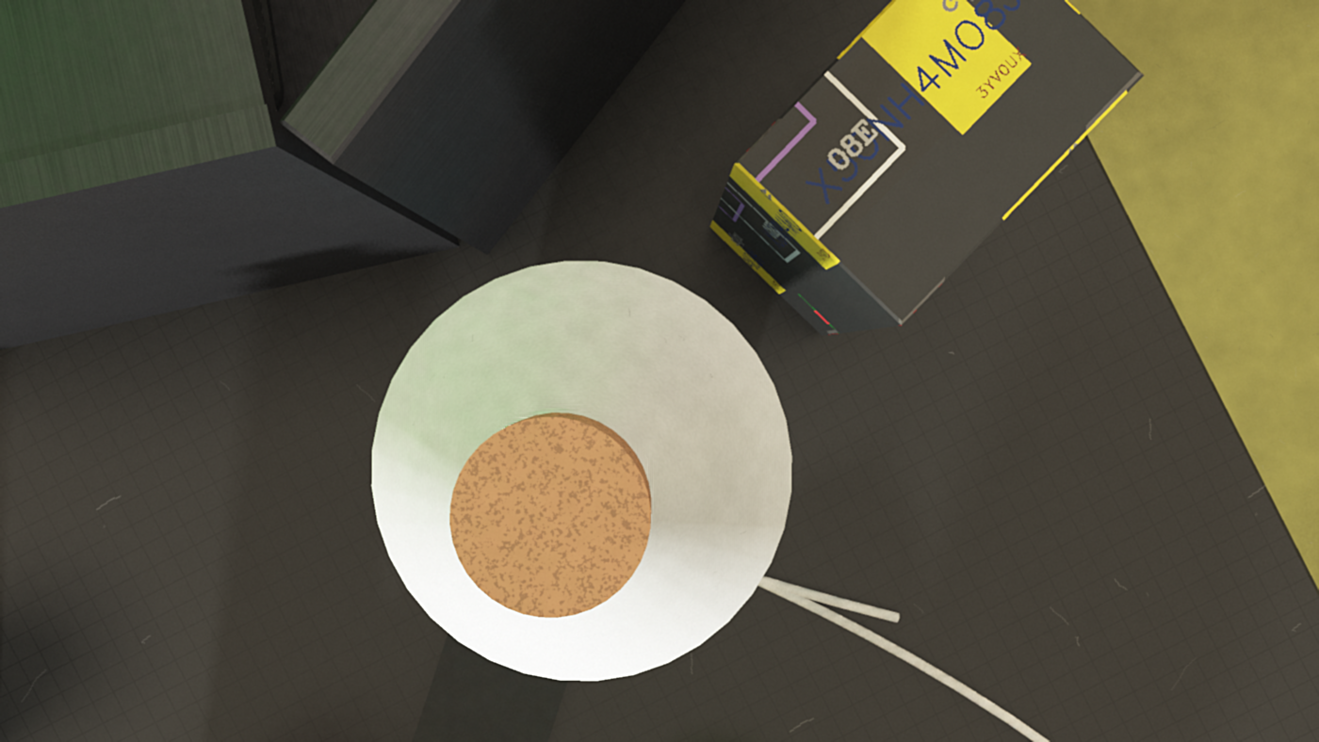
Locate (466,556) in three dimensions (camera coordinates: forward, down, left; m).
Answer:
(0.193, 0.028, 0.029)

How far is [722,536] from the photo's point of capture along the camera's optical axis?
0.804 ft

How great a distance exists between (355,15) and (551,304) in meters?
0.29

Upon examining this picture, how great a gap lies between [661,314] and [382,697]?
304 millimetres

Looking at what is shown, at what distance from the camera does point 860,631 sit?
50.1 cm

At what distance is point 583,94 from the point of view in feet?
1.47

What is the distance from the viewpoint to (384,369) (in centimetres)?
50.4

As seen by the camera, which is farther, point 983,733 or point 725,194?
point 983,733

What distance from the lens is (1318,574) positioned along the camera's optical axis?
1.38 meters

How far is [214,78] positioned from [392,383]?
7.1 cm

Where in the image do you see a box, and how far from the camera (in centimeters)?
(915,153), 33.6 centimeters

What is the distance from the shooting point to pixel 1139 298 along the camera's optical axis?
504 mm

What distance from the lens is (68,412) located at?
504 mm

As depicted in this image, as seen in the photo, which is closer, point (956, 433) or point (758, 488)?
point (758, 488)

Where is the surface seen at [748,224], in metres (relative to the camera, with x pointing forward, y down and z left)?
(0.411, -0.046, -0.028)

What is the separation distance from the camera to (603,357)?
235 mm

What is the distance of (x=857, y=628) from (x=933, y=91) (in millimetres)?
238

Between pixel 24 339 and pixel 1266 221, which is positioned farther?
pixel 1266 221
